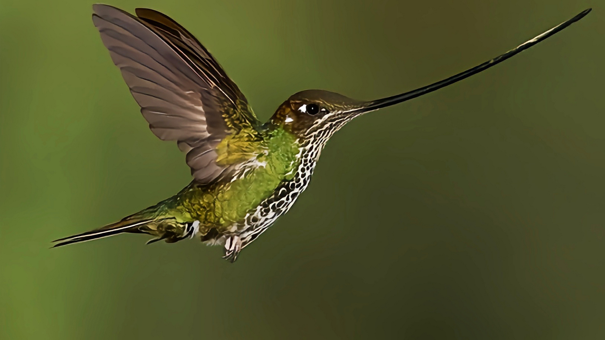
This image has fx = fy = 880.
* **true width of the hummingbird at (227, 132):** 3 inches
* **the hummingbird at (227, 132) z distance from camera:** 13 inches
